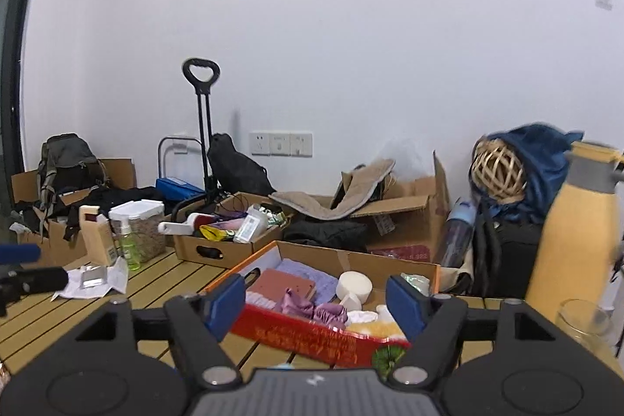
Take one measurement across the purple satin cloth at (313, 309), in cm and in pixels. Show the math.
Physical size: about 9.5 cm
Edges: (281, 299), (346, 320)
Size in the image = sqrt((346 - 281)^2 + (320 - 299)^2) = 68 px
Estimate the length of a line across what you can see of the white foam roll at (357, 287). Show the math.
Physical size: about 5.8 cm
Edges: (338, 283), (371, 290)
Size in the image = sqrt((371 - 338)^2 + (290 - 283)^2) = 34 px
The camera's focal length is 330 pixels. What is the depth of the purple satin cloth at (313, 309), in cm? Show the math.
Depth = focal length * physical size / size in the image = 330 * 9.5 / 68 = 46.1 cm
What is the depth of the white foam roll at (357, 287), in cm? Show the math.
Depth = focal length * physical size / size in the image = 330 * 5.8 / 34 = 56.3 cm
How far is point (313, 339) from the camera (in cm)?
39.5
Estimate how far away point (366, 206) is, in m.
0.747
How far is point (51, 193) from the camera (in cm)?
112.9
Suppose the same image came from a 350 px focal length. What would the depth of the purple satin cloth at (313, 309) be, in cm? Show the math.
Depth = focal length * physical size / size in the image = 350 * 9.5 / 68 = 48.9 cm
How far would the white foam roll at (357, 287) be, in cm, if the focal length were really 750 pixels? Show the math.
Depth = focal length * physical size / size in the image = 750 * 5.8 / 34 = 127.9 cm
